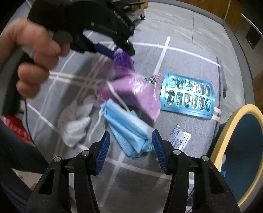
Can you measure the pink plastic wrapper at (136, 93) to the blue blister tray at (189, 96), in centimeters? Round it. The distance is about 9 centimeters.
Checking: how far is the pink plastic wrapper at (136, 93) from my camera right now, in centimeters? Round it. 11 centimeters, roughly.
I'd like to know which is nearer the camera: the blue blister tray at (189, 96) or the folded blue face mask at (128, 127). The folded blue face mask is closest.
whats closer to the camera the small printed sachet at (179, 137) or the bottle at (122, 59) Pretty sure it's the small printed sachet.
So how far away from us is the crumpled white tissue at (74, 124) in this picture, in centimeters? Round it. Depth: 13 centimeters.
